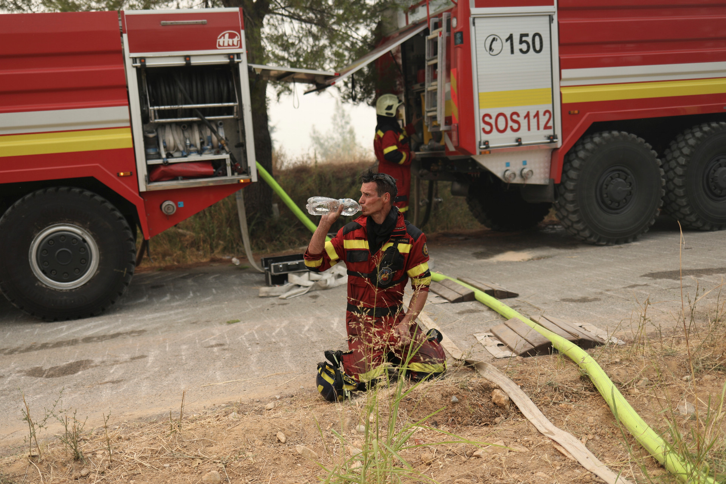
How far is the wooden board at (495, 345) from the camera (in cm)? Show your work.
Edges: (473, 334), (515, 355)
True size ≈ 33.3 cm
Size in the image = √((515 − 473)² + (355 − 334)²) = 47 px
Focal length ≈ 620 px
Depth = focal length × true size / size in the image = 620 × 33.3 / 47 = 439.3 cm
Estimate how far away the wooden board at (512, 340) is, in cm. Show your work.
Edges: (494, 326), (531, 355)
True size ≈ 33.5 cm
Size in the image = √((531 − 494)² + (355 − 326)²) = 47 px
Depth = focal length × true size / size in the image = 620 × 33.5 / 47 = 441.9 cm
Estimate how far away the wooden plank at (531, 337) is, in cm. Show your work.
Edges: (511, 318), (550, 353)
True size ≈ 34.9 cm
Size in the image = √((550 − 511)² + (353 − 318)²) = 52 px
Depth = focal length × true size / size in the image = 620 × 34.9 / 52 = 416.1 cm
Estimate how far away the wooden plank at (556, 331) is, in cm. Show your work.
Edges: (532, 315), (577, 342)
True size ≈ 37.1 cm
Size in the image = √((577 − 532)² + (342 − 315)²) = 52 px
Depth = focal length × true size / size in the image = 620 × 37.1 / 52 = 442.3 cm
